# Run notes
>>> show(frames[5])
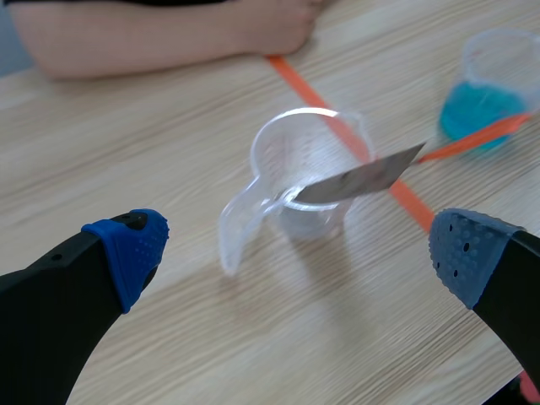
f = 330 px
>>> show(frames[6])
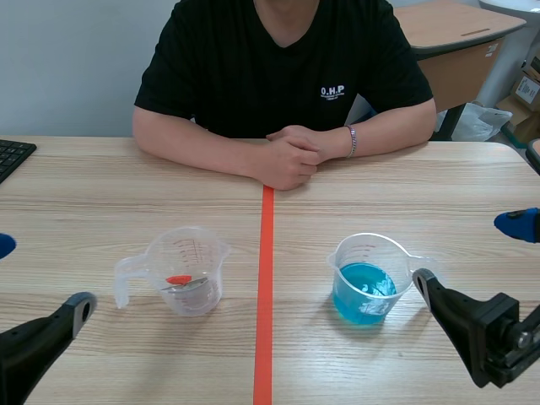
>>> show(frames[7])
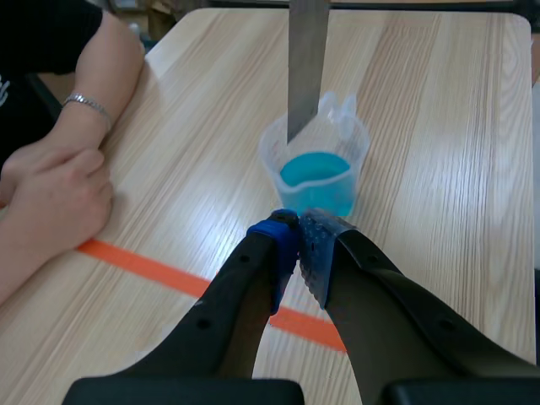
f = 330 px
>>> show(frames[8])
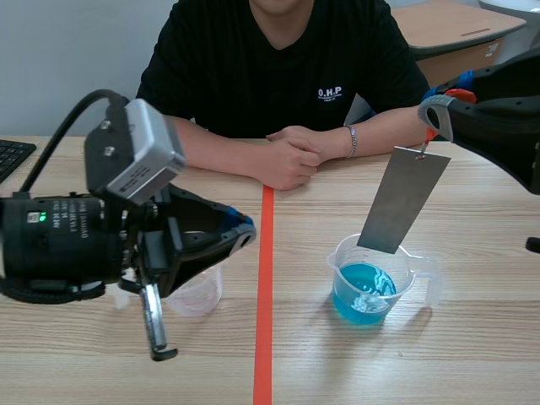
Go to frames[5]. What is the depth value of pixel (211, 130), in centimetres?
In camera coordinates, pixel (211, 130) has a depth of 38.2 centimetres.
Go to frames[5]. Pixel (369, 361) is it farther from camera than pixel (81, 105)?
No
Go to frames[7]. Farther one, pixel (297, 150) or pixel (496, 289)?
Comparing pixel (297, 150) with pixel (496, 289), the object at greater depth is pixel (297, 150).
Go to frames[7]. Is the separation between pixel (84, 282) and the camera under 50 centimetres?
Yes
